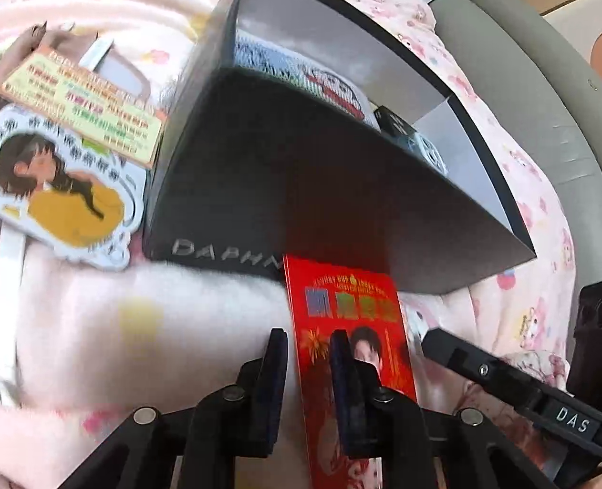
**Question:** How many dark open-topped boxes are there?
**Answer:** There is one dark open-topped box.

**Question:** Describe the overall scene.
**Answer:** A dark open-topped box with a few items inside sits on a pale pink patterned cloth. A red printed packet lies in front of it, and a sticker of a dark-haired figure in yellow and a printed strip are to the left. Black gripper parts reach in from the bottom and right.

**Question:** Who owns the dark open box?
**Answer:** Can't tell from the photo.

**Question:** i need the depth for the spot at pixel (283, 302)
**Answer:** ~0.133 m.

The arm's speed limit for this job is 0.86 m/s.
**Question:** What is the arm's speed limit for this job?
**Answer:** 0.86 m/s

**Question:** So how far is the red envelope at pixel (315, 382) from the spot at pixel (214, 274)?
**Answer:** ~0.062 m.

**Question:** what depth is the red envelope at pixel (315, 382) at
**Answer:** ~0.111 m.

